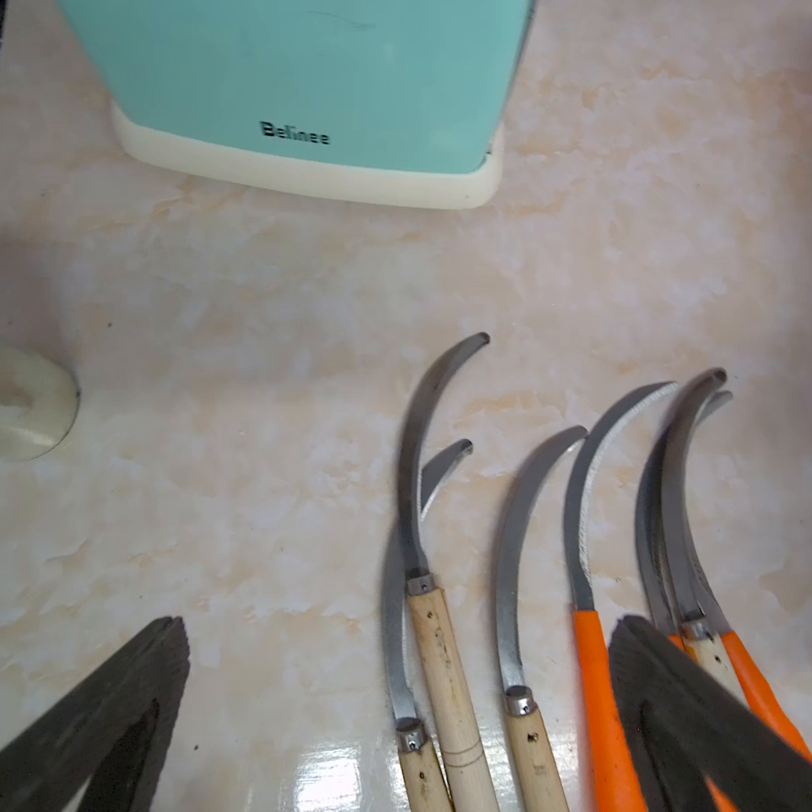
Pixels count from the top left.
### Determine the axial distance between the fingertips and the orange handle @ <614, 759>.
3.1 inches forward.

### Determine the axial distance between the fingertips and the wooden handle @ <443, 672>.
3.9 inches forward.

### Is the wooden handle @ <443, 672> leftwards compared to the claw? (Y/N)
N

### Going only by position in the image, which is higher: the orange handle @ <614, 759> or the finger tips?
In the image, the finger tips appear higher than the orange handle @ <614, 759>.

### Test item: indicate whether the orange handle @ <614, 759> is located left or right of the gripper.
Right, I think.

